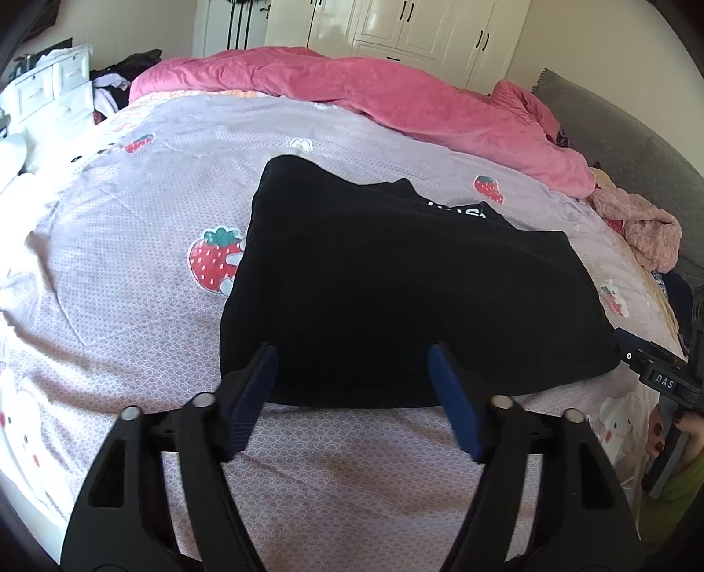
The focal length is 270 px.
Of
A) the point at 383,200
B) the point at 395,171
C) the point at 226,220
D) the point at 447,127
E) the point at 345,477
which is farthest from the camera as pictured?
the point at 447,127

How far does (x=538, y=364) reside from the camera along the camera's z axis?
0.192 meters

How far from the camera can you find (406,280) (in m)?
0.197

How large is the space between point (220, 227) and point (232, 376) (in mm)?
184

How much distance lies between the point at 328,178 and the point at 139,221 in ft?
0.652

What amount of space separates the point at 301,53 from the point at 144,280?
1.501 meters

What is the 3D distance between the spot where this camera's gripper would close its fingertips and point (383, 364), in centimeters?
3.8

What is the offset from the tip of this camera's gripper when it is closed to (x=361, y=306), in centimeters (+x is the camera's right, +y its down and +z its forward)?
(0.6, -1.8, 4.3)

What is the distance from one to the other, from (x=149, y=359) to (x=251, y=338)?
78 mm

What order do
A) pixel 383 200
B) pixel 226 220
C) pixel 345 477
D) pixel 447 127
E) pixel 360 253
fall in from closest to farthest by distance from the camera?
pixel 345 477
pixel 360 253
pixel 226 220
pixel 383 200
pixel 447 127

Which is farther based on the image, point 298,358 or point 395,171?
point 395,171

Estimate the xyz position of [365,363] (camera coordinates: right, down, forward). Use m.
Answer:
(0.008, 0.049, 0.157)

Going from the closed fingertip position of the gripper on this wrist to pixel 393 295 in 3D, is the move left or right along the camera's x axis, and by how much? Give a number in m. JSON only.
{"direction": "right", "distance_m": 0.029}

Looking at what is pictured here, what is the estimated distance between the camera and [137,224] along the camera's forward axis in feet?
0.667

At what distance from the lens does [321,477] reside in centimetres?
11.8

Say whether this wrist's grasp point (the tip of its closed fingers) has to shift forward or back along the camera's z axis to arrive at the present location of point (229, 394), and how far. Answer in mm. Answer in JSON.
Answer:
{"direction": "back", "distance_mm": 58}

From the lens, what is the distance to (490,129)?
444 millimetres

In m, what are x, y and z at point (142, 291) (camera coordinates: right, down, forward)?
(-0.160, 0.008, 0.162)

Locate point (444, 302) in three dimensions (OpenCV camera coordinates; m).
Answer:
(0.070, 0.017, 0.196)

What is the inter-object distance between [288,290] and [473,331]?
0.455 ft

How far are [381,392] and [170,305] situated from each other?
0.157 m

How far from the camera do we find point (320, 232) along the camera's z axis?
0.680ft

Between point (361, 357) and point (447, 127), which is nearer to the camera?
point (361, 357)

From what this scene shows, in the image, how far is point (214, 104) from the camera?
0.402 m

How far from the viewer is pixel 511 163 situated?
1.594ft

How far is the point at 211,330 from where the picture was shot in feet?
0.529

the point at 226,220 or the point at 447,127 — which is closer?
the point at 226,220
